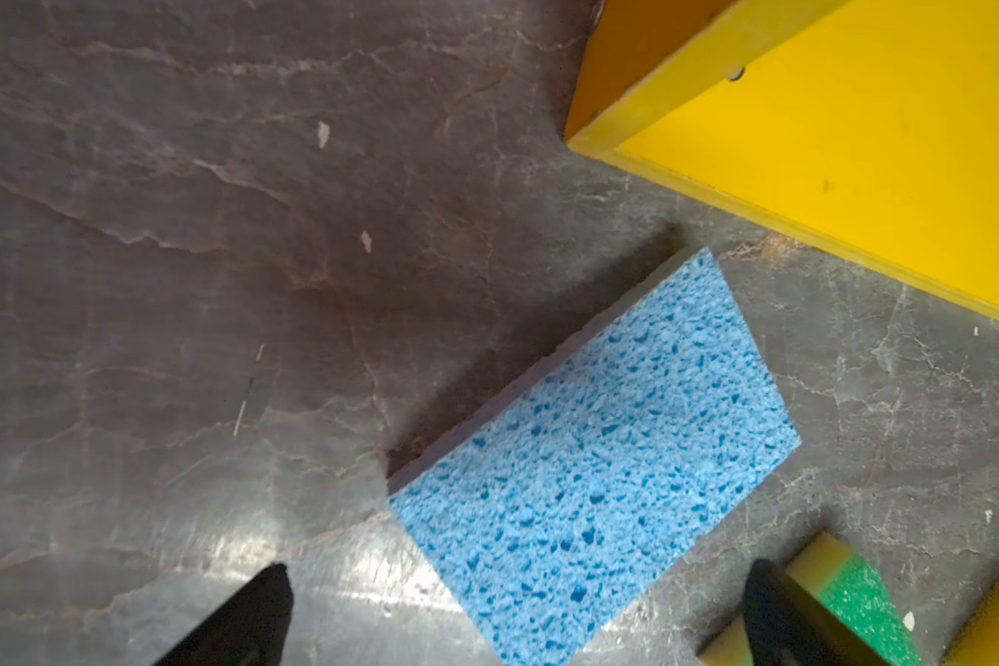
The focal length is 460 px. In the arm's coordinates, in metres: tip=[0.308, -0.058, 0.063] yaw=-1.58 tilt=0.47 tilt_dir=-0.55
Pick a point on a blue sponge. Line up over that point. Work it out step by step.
Blue sponge: pixel (551, 506)
Going straight down, the gripper lands at: (483, 504)
Gap right in the image ≈ 0.021 m
Gap up in the image ≈ -0.004 m
Image right, in the arm's axes = (cos(yaw), sin(yaw)) = (cos(-1.58), sin(-1.58)) = (-0.009, -1.000)
Image up, in the arm's axes = (-sin(yaw), cos(yaw)) = (1.000, -0.009)
Move = gap right × image right + gap up × image up = 0.021 × (-0.009, -1.000) + (-0.004) × (1.000, -0.009) = (-0.004, -0.021) m
New position = tip + move = (0.308, -0.058) + (-0.004, -0.021) = (0.304, -0.079) m
Length of the move = √((-0.004)² + (-0.021)²) = 0.021 m
Lined up before moving (within 0.02 m)? 0.021 ≥ 0.02, so no
